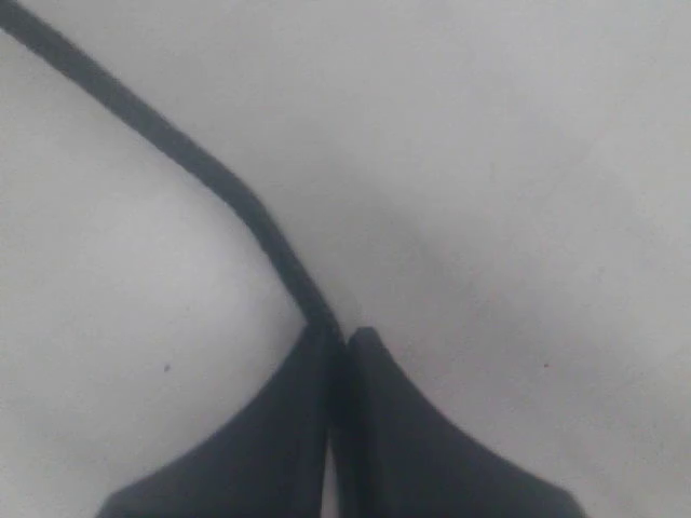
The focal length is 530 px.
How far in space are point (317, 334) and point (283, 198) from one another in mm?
41

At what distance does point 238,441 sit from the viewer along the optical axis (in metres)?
0.070

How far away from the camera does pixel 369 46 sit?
0.137 m

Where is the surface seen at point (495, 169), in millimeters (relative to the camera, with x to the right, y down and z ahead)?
(39, -17, 138)

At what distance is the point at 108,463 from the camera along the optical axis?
13.5cm

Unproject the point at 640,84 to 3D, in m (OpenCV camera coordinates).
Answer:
(0.077, -0.039, 0.138)

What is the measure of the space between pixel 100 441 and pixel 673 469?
0.148 m

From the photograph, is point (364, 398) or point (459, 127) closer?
point (364, 398)

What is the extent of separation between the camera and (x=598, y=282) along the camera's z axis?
138 mm

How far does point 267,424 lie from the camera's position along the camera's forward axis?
7.5 cm

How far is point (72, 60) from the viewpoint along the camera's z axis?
131mm

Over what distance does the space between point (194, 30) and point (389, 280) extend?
8.0 centimetres

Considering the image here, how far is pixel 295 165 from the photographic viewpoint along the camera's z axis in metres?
0.136

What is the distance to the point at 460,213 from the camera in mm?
137

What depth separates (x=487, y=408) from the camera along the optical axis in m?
0.138

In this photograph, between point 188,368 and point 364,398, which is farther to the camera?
point 188,368

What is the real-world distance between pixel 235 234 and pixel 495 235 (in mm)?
67

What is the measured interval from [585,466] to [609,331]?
3.6 cm

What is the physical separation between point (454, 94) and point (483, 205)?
1.17 inches

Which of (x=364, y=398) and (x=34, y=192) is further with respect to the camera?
(x=34, y=192)

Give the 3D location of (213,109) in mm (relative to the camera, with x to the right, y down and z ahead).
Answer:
(-33, -32, 134)
